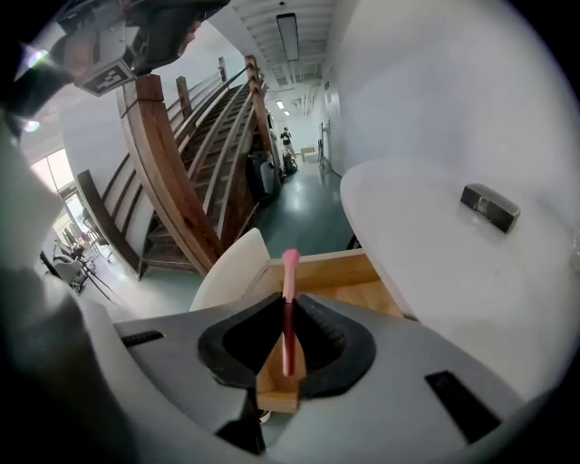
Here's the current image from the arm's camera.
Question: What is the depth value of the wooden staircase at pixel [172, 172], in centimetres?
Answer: I'd estimate 47.0 cm.

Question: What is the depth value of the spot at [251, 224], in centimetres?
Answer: I'd estimate 170.8 cm.

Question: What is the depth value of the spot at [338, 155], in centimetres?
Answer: I'd estimate 240.4 cm.

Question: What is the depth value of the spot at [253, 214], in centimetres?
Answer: I'd estimate 176.3 cm.

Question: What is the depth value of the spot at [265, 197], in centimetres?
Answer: I'd estimate 198.1 cm.

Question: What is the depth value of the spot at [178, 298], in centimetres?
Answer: I'd estimate 94.7 cm.

